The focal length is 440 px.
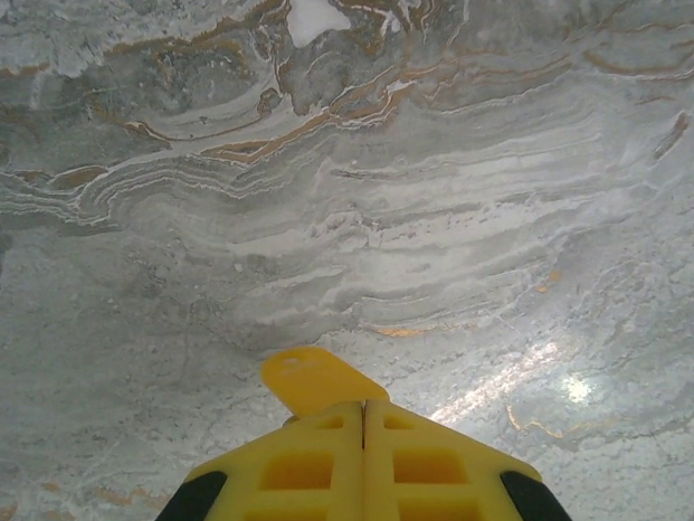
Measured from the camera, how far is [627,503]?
0.167 meters

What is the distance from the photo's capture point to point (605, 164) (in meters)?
0.169

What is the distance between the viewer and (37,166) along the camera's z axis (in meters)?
0.137

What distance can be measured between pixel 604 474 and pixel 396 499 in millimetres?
152

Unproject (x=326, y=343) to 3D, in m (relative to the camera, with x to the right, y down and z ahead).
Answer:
(-0.007, 0.028, 0.150)

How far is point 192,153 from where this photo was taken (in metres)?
0.145

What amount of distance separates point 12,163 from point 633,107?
0.222 metres

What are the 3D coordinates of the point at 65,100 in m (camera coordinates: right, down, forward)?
(-0.089, -0.051, 0.139)

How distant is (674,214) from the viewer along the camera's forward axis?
6.82 inches

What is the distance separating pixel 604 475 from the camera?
16.6 cm

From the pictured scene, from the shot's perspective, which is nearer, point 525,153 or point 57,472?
point 57,472

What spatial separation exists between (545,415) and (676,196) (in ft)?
0.339

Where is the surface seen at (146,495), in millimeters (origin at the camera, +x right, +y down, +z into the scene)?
(-64, 76, 140)

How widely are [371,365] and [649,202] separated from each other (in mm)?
129

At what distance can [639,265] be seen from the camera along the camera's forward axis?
0.559ft

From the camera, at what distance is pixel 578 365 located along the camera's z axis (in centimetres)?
16.5

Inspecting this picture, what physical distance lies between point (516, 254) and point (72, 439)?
0.533ft

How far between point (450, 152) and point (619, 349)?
10.2cm

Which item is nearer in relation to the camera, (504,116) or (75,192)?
(75,192)

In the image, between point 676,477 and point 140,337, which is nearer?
point 140,337

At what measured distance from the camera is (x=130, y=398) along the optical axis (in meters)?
0.140
